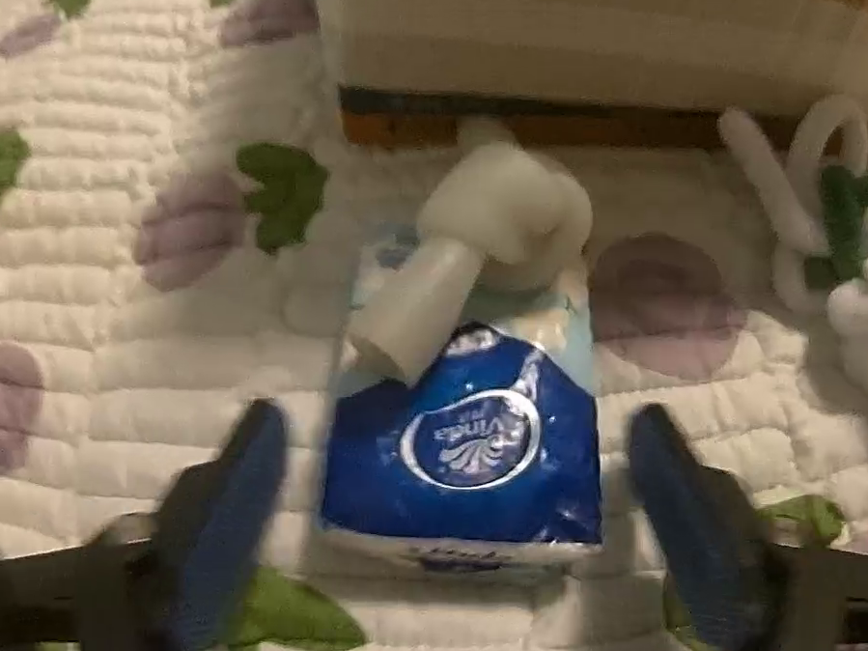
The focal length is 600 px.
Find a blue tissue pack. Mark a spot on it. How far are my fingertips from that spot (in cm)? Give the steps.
Where the fingertips would meet: pixel (451, 414), depth ~ 13.1 cm
Blue tissue pack: pixel (472, 469), depth ~ 10.2 cm
Forward = object depth - fingertip depth = 10.2 - 13.1 = -2.9 cm
Right of the fingertips ~ 0.4 cm
Down from the fingertips ~ 0.3 cm
Total distance = sqrt(forward**2 + right**2 + down**2) = sqrt((-2.9)**2 + 0.4**2 + 0.3**2) = 2.9 cm
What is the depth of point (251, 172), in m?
0.18
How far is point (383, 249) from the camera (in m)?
0.14
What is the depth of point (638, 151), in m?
0.18
